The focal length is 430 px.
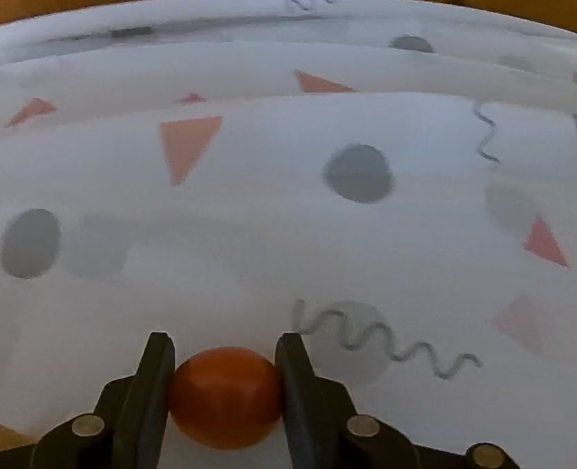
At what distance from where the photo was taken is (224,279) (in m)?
0.148

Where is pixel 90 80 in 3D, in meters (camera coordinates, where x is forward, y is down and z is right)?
(0.212, -0.089, -0.111)

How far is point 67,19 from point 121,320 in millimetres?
230

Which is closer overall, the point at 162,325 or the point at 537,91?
the point at 162,325

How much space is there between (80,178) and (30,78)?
11.6 centimetres

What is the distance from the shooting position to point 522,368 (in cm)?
13.2

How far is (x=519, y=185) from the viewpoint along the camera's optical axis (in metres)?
0.182

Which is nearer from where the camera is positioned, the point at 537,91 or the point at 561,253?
the point at 561,253

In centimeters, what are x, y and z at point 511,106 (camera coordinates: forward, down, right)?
(17.7, -5.9, 10.8)

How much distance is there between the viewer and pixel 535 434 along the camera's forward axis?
116 mm

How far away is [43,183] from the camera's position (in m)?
0.159

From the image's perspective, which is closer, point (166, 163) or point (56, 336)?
point (56, 336)

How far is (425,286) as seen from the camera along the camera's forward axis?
0.151 meters

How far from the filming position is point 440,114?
175mm

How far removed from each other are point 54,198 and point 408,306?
14.8cm

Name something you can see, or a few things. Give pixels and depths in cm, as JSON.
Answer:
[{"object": "small orange fruit", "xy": [225, 398], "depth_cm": 9.6}]

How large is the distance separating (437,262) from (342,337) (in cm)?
5.0

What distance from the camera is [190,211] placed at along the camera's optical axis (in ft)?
0.537
